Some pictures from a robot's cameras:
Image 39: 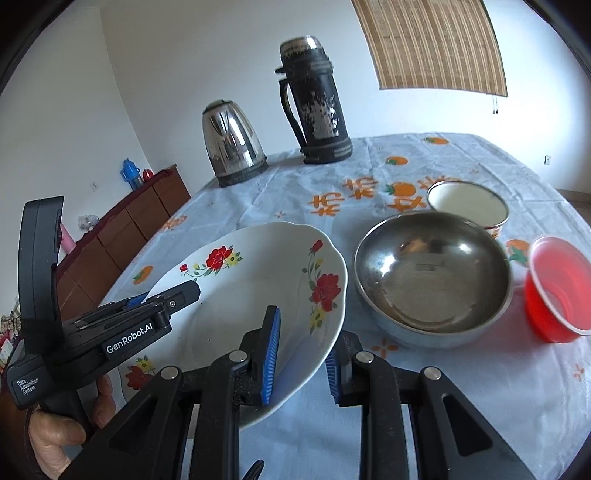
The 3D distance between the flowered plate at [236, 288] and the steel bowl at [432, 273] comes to 171 mm.
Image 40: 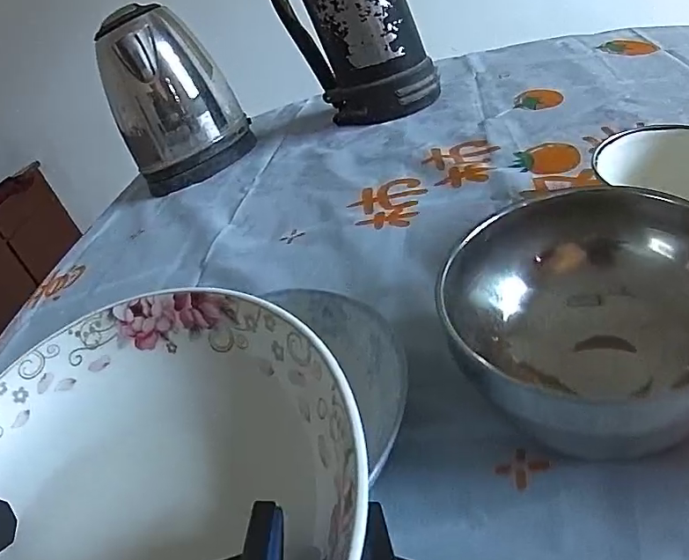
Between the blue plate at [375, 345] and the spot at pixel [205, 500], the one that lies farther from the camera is the blue plate at [375, 345].
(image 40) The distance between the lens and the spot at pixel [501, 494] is 189 mm.
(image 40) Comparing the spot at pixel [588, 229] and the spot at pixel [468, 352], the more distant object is the spot at pixel [588, 229].
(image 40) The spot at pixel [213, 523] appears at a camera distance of 152 mm.
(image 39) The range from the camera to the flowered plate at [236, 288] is 197 mm.
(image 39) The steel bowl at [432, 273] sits 166 mm from the camera.
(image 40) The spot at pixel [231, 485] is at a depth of 158 mm.
